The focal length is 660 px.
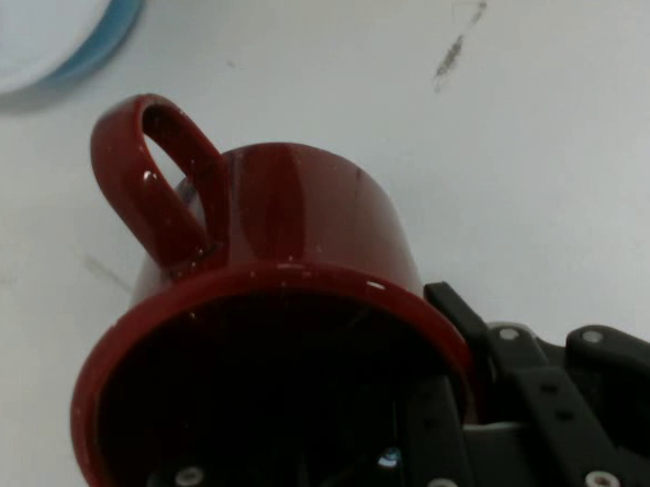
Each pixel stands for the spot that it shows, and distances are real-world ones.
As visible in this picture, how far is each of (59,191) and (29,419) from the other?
0.132 metres

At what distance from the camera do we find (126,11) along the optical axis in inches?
12.90

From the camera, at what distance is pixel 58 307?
0.375 meters

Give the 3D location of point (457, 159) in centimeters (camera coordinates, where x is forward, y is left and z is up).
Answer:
(32.7, -6.5, 4.1)

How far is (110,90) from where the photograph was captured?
1.187 feet

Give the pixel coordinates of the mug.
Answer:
(266, 342)

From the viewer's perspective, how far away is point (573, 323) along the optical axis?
0.320m

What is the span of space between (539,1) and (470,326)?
0.714ft

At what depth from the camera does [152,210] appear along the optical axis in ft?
0.431

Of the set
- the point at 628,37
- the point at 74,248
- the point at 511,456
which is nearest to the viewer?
the point at 511,456

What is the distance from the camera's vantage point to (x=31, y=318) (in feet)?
1.244

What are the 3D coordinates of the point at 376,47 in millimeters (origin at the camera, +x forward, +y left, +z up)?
(332, -25, 98)

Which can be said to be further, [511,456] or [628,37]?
[628,37]

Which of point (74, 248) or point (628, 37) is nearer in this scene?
point (628, 37)

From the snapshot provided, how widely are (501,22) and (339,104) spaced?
8.6 cm

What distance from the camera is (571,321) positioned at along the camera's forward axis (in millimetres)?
320

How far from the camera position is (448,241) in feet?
1.081

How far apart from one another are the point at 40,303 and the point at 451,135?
0.245 m
